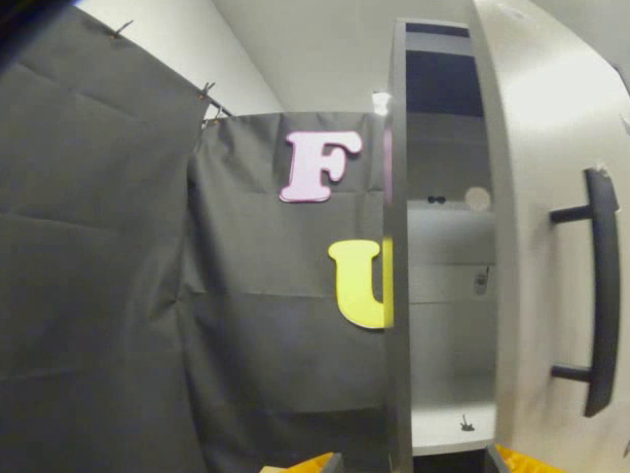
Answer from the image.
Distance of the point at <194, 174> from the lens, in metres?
Approximately 1.160 m.
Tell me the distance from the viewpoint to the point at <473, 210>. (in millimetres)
About 612 mm from the camera.
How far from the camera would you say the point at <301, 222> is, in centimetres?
The depth is 111.5 cm.
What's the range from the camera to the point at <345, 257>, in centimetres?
I'd say 105.2 cm.
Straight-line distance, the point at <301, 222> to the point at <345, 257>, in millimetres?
Approximately 205 mm.
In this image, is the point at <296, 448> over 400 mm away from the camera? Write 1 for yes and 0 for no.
1
